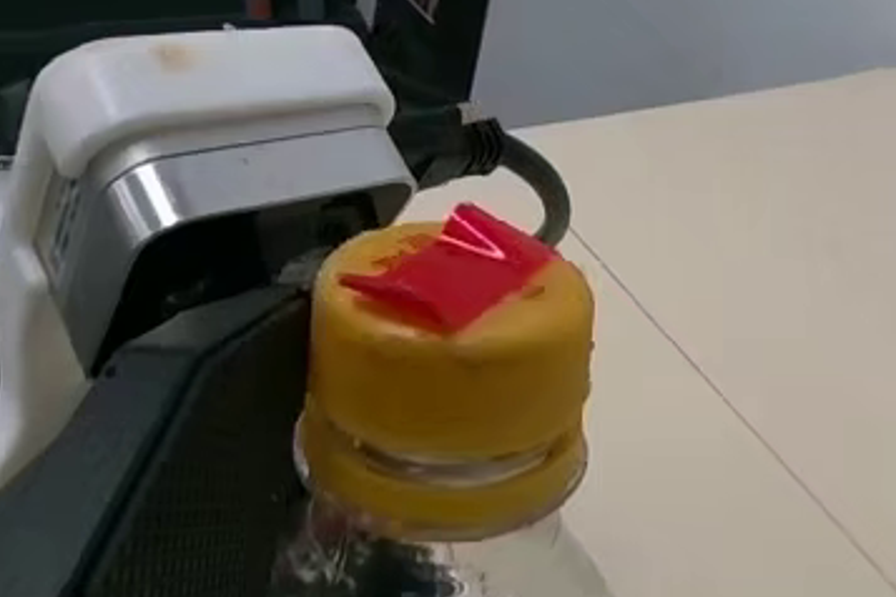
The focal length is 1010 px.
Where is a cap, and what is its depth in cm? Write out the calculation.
Pixel: (450, 327)
Edges: (313, 364), (588, 380)
Apparent size = √((588 - 313)² + (380 - 364)²) = 275 px
True size ≈ 2.6 cm
Distance = focal length · true size / apparent size = 1010 · 2.6 / 275 = 9.5 cm
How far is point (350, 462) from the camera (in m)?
0.093
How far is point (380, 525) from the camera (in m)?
0.097
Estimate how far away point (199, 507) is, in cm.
7.1
